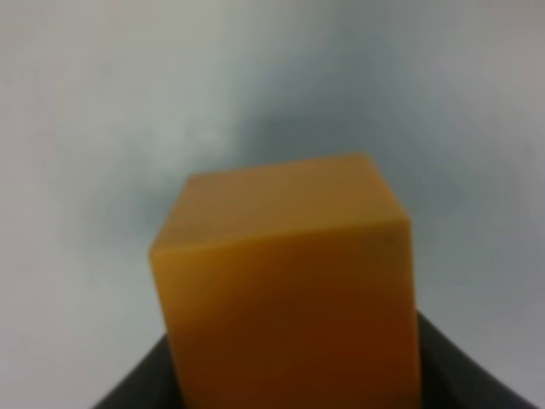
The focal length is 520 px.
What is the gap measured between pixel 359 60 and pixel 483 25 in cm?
4.2

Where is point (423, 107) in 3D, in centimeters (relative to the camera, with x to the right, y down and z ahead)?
(5.1, -3.3, 17.9)

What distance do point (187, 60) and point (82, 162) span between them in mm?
50

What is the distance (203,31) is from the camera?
0.568 ft

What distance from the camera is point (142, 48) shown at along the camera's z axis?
174 mm

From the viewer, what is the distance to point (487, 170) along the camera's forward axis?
0.184 meters

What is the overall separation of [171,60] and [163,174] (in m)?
0.038

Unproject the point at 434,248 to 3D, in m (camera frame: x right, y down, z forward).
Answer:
(0.058, 0.016, 0.188)

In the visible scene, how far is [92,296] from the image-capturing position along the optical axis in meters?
0.188

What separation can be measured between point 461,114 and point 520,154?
2.6 centimetres

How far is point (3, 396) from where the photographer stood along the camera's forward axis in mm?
193

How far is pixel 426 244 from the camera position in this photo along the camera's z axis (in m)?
0.188

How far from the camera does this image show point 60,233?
0.603 feet

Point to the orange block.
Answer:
[285,281]

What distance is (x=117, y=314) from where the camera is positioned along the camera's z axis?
19.0cm
